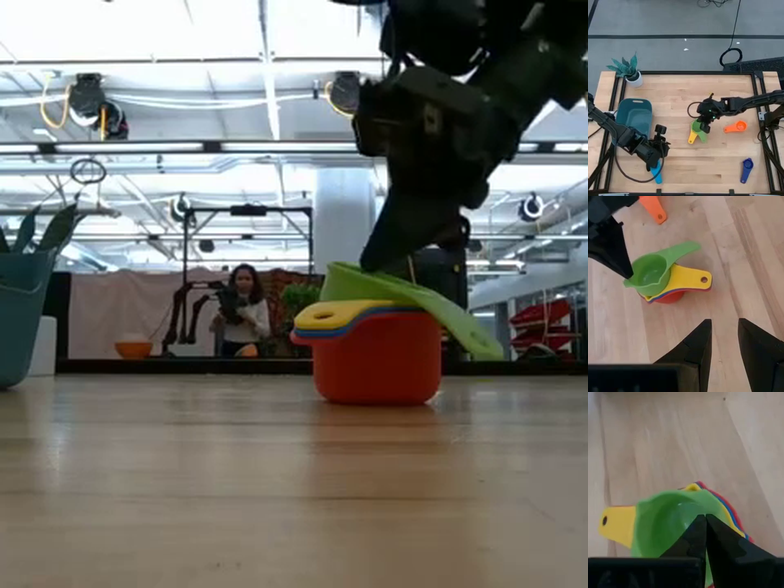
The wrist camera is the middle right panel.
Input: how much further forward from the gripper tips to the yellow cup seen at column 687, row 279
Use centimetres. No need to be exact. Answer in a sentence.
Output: Depth-wise, along the approach, the yellow cup seen at column 687, row 279 lies in front of the fingers by 17 cm.
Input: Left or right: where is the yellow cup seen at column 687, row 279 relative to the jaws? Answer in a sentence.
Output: Relative to the end effector, the yellow cup seen at column 687, row 279 falls on the left.
